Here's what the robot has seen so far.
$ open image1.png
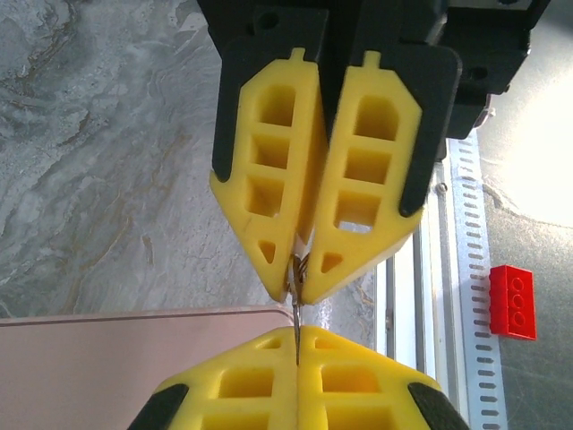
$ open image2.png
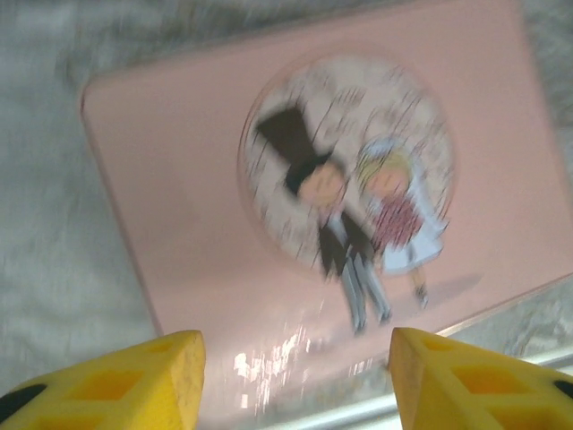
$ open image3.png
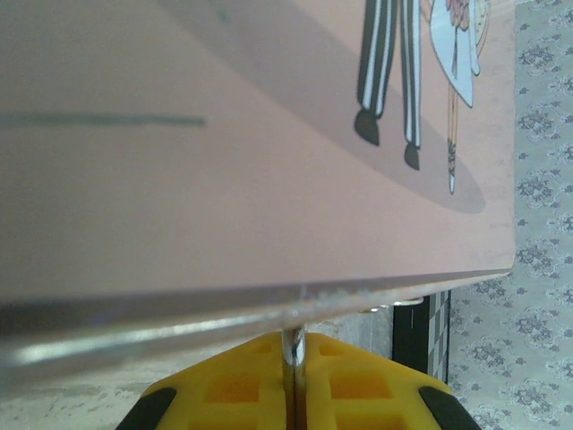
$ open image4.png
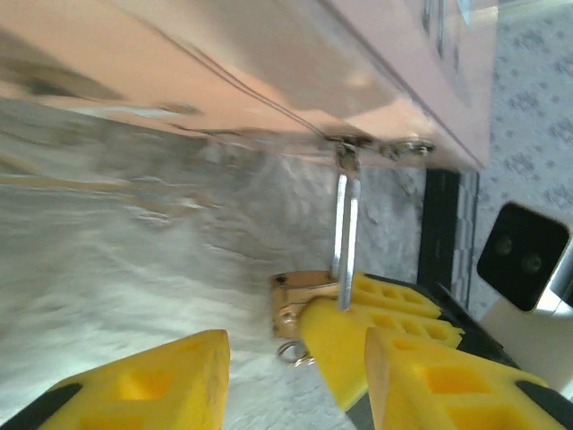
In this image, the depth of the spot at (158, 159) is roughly 119 millimetres.
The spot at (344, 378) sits 127 millimetres from the camera.
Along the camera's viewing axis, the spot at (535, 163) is 613 millimetres out.
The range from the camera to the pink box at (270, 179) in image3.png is 41 millimetres.
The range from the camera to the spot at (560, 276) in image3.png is 552 millimetres.
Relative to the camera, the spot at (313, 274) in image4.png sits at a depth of 147 millimetres.
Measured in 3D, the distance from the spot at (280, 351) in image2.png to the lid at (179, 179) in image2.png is 98 millimetres.
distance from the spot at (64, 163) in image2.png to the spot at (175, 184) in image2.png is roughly 122 millimetres
